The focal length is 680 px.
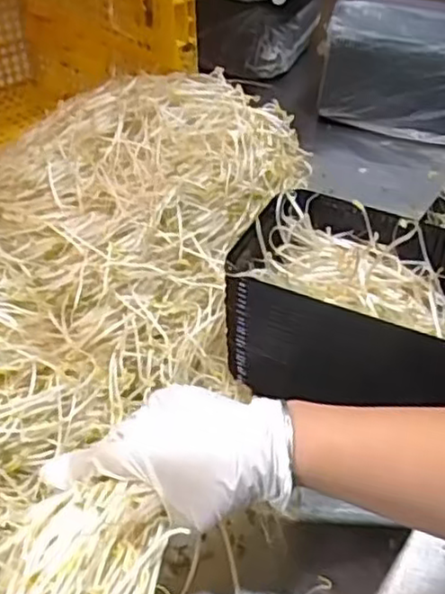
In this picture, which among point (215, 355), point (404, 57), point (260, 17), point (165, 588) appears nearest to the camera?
point (165, 588)

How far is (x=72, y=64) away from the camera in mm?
922

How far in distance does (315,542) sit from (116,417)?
0.178m

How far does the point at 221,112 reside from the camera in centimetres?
69.0

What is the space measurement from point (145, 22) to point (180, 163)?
0.650 feet

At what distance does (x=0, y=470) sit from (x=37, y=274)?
0.183 meters

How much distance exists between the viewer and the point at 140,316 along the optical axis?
0.608 m

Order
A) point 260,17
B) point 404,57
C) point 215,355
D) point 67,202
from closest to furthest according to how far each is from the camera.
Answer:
point 215,355, point 67,202, point 404,57, point 260,17

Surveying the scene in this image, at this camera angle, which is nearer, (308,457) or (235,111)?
(308,457)

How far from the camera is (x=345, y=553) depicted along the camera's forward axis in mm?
486

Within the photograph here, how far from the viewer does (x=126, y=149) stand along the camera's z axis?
65.8cm

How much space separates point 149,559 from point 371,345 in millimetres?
189

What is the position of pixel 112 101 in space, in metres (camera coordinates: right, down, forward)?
(-0.111, -0.199, 0.698)

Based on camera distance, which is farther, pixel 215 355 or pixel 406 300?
pixel 215 355

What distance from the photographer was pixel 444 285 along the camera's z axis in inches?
19.81

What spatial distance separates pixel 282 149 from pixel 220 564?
0.397 meters

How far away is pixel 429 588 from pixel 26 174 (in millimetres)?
499

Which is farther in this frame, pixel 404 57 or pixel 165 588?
pixel 404 57

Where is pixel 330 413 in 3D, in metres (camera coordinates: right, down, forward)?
(0.065, 0.070, 0.409)

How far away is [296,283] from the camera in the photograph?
0.474m

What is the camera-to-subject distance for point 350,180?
2.825 ft

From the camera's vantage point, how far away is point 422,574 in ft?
1.562

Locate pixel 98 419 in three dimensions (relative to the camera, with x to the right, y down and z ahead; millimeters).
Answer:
(-96, 95, 537)
